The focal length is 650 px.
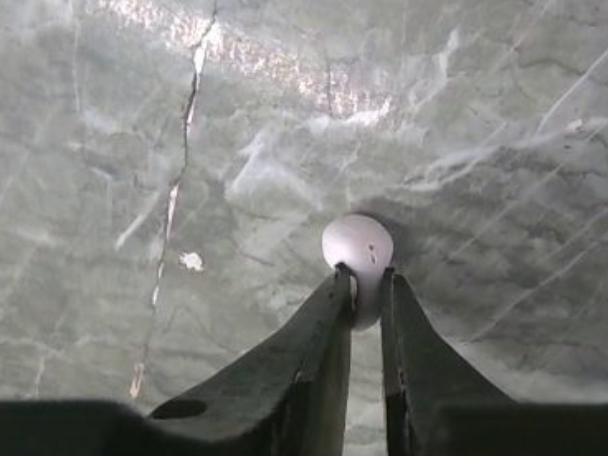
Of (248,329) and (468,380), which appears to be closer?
(468,380)

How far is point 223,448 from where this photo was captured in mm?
48

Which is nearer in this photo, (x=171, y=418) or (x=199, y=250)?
(x=171, y=418)

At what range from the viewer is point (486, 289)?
0.504 feet

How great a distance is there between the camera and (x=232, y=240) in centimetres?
17.4

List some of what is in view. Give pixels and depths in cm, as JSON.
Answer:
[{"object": "counter", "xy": [592, 63], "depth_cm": 12.4}]

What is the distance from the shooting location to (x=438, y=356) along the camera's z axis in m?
0.09

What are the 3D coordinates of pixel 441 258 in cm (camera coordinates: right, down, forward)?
(3.3, 0.7, 15.4)

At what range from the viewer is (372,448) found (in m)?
0.19

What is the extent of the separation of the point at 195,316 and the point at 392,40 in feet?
0.32

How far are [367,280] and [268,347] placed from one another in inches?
2.33

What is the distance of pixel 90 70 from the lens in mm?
167

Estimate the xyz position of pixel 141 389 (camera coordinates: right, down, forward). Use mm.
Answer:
(-50, 50, 211)

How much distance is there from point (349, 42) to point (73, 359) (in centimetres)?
13.7

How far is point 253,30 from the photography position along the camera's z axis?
0.482 feet

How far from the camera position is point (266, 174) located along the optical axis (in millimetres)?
161

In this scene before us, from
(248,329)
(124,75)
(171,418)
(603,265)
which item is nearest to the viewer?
(171,418)

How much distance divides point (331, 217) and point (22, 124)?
0.09 metres
